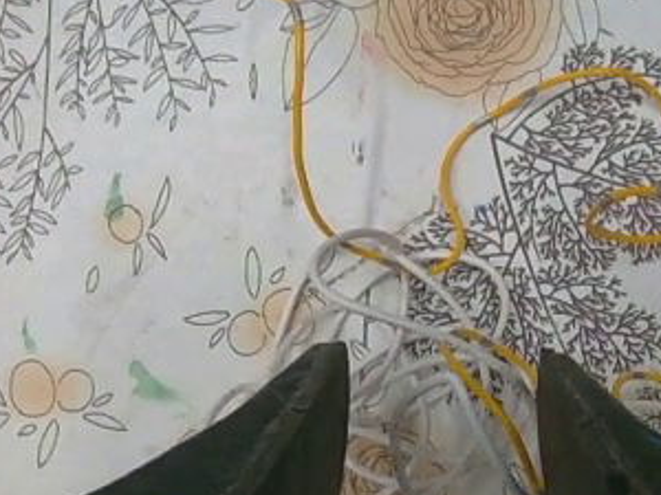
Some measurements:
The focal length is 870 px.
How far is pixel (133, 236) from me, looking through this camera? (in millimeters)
199 millimeters
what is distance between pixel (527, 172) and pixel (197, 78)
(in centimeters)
7.6 centimeters
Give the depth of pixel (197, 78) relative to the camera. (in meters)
0.197 meters
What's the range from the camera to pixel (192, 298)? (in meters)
0.197 meters
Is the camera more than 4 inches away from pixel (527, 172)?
yes
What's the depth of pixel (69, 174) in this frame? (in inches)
8.0 inches
